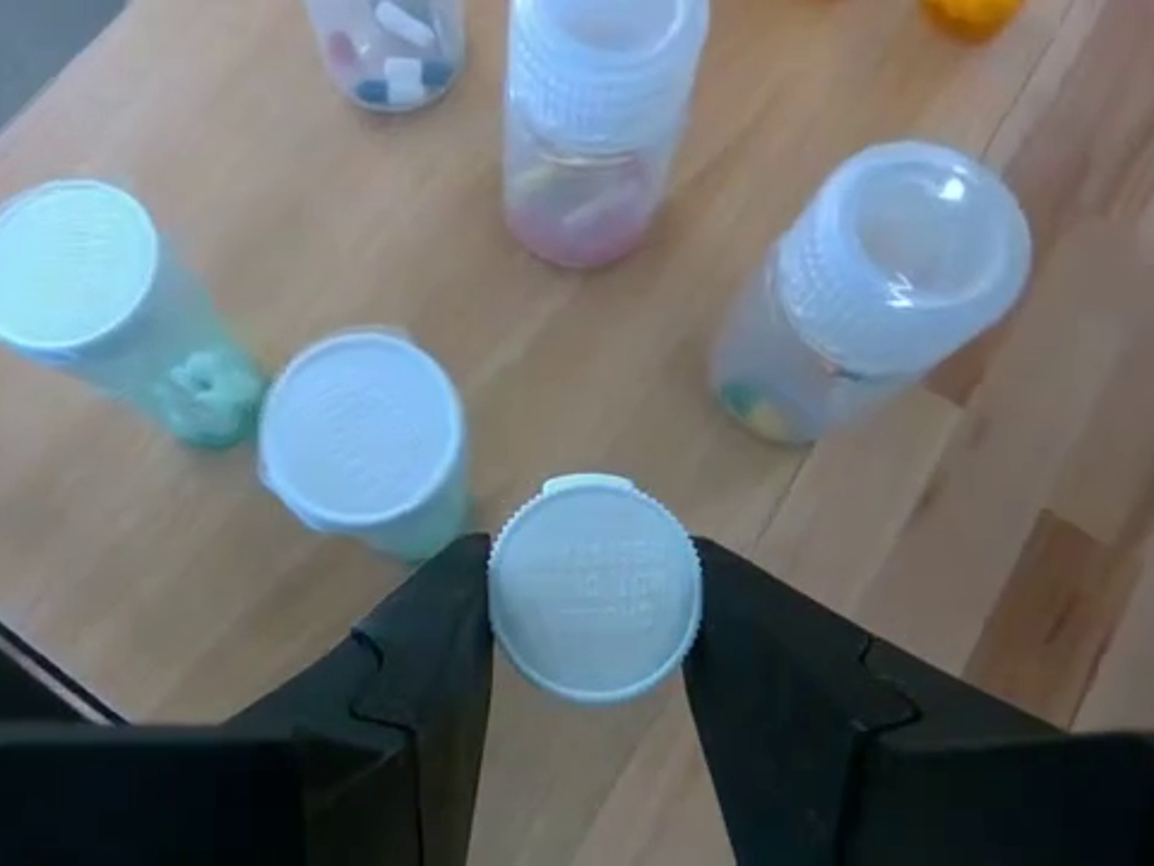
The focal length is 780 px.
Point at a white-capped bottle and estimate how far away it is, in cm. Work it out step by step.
Location: (592, 585)
Opposite edges: (596, 475), (596, 703)
Size in the image = 703 - 475 = 228 px
Actual size ≈ 2.6 cm
Depth = focal length × actual size / size in the image = 780 × 2.6 / 228 = 8.9 cm
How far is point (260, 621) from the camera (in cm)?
15.5
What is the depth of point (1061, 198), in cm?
34.9
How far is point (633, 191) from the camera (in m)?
0.150
